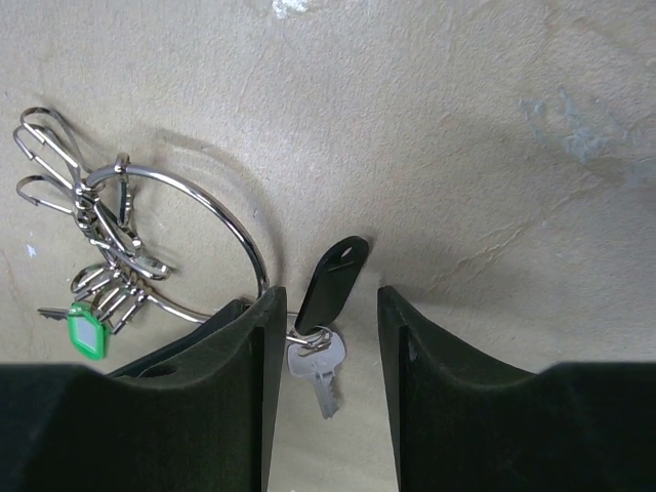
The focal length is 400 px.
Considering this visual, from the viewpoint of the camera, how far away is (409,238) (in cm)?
13.7

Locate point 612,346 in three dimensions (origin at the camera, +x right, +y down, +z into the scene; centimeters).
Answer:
(9.5, 3.3, 13.6)

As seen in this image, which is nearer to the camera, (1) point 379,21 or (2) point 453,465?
(2) point 453,465

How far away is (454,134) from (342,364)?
11.1 centimetres

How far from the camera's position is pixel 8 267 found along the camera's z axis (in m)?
0.220

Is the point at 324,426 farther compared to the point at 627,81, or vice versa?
the point at 324,426

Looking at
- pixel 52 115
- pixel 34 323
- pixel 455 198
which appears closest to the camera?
pixel 455 198

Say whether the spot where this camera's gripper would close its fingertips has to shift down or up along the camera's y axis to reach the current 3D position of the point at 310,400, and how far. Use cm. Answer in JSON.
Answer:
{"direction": "down", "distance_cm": 5.9}

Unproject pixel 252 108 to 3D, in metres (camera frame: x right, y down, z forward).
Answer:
(-0.026, -0.046, 0.129)

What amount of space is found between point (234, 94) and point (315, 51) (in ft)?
0.101

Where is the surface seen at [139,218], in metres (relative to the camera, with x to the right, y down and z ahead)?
(-0.083, -0.014, 0.170)

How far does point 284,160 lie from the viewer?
13.5 cm

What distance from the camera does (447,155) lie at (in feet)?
0.390

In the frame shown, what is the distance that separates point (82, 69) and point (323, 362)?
147mm

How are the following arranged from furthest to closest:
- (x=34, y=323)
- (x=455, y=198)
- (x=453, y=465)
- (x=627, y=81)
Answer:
(x=34, y=323), (x=455, y=198), (x=627, y=81), (x=453, y=465)

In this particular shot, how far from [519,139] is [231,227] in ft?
0.338

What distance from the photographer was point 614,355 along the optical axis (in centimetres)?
13.8

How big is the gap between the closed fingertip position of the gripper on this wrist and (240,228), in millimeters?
44

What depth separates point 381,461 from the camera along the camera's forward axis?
212 millimetres

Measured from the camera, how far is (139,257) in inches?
7.20

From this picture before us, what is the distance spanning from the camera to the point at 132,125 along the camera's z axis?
0.146 meters

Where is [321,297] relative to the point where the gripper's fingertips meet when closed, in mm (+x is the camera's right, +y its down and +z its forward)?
(-4, 1, 0)

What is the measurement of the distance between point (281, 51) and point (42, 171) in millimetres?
127

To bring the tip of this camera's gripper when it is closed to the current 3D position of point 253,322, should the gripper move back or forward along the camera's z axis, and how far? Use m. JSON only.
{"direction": "back", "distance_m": 0.045}

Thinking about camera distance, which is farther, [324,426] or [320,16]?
[324,426]

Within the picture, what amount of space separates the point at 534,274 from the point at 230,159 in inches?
4.33

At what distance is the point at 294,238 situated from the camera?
152 millimetres
